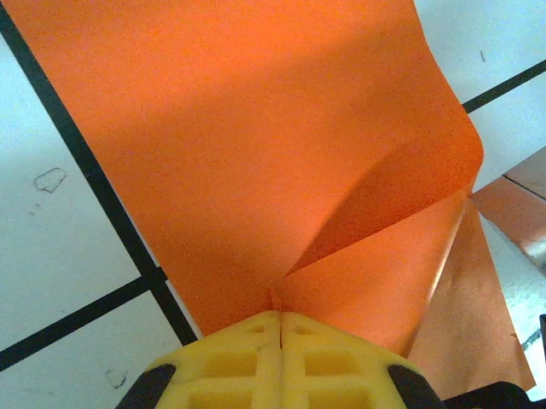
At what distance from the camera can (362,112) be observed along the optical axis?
98mm

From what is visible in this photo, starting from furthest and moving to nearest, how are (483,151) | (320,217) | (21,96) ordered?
(483,151) → (320,217) → (21,96)

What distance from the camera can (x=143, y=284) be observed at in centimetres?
8.0

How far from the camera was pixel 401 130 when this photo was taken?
0.10m

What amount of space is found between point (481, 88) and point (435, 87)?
0.069 ft

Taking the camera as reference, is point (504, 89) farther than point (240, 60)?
Yes

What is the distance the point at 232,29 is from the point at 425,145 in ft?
0.22

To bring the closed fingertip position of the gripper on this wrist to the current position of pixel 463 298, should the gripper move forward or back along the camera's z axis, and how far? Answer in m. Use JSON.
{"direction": "forward", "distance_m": 0.026}

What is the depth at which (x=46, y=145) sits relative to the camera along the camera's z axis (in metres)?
0.07

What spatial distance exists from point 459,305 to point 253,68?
0.346 feet

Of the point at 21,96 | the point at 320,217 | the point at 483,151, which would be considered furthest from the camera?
the point at 483,151

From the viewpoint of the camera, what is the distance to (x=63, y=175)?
0.07m

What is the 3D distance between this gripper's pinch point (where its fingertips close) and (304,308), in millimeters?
10

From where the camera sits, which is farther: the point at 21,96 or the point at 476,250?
the point at 476,250

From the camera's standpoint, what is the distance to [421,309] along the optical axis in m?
0.11

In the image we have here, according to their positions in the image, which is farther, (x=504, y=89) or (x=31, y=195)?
(x=504, y=89)

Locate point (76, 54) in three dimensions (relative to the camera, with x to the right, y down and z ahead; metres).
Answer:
(-0.041, -0.032, 0.071)

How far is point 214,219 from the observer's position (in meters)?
0.09

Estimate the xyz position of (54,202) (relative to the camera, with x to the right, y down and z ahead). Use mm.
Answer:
(-47, -1, 72)

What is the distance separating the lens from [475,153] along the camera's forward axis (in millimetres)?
116

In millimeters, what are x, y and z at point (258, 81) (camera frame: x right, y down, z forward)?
(-3, -32, 86)

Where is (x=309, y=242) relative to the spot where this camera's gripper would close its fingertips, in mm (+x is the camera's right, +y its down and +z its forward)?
(9, -24, 0)

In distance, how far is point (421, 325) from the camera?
0.11m

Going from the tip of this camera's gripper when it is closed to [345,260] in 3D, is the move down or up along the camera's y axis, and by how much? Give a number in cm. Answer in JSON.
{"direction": "up", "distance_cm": 1.8}
